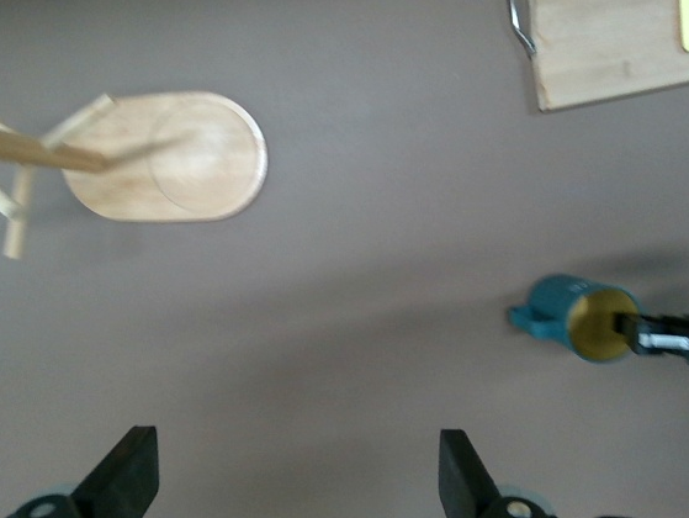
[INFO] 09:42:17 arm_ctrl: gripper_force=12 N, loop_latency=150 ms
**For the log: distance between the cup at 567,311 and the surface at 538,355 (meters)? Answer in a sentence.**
My estimate is 0.120 m.

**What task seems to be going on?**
A robot seems to be handling a mug, perhaps to hang it on the wooden stand.

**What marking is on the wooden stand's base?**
It has a round, circular outline on its surface.

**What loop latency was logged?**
150 ms

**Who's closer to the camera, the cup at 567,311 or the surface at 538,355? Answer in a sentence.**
The cup at 567,311 is closer to the camera.

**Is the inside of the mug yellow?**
Yes, the inside of the mug is yellow.

